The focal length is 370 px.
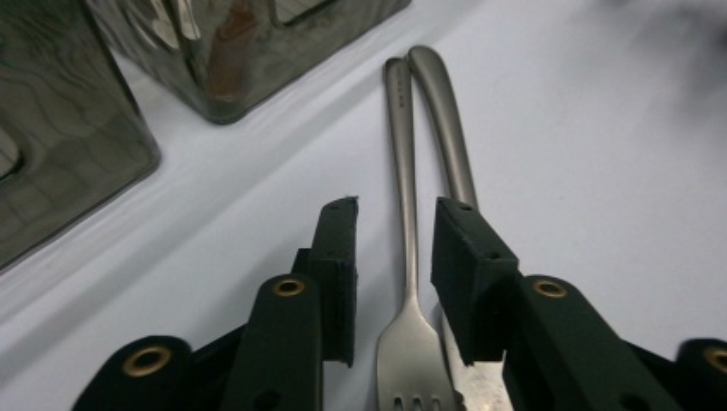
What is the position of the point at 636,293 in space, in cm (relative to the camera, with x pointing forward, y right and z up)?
(14.5, 10.7, -3.5)

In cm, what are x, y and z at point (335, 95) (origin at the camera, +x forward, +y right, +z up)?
(18.1, -1.4, 5.4)

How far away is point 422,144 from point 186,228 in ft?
0.345

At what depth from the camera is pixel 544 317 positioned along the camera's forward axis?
6.2cm

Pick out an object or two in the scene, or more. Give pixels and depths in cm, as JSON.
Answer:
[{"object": "fork", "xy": [408, 283], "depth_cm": 13.5}]

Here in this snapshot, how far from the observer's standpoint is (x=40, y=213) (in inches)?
4.60

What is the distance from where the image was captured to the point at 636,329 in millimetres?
137

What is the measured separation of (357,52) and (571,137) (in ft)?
0.389

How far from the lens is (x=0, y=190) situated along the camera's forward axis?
0.103 meters

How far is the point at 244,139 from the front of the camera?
161 millimetres

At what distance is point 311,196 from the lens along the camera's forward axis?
0.497 ft

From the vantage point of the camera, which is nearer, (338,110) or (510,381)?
(510,381)

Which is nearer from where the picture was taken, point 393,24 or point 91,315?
point 91,315

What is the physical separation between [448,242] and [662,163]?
0.528ft

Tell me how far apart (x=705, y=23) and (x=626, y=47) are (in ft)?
0.257

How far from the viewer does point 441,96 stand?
7.14 inches

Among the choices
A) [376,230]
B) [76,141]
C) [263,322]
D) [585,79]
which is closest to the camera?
[263,322]

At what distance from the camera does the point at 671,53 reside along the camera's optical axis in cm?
23.2
